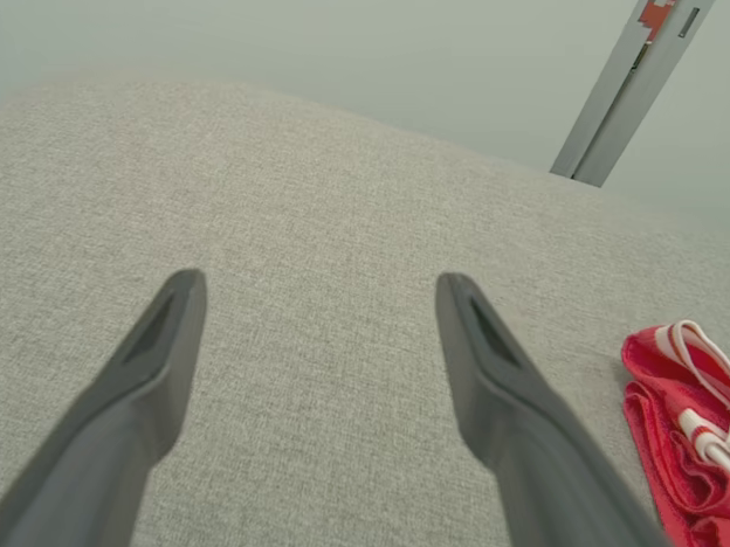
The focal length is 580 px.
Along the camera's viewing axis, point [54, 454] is 0.065 meters out.
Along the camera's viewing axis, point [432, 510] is 0.212 meters out.
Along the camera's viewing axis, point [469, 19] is 0.725 meters out.
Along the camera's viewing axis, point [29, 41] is 0.789 meters out.
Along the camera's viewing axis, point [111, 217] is 0.281 meters out.
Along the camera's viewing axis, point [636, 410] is 0.270 meters out.
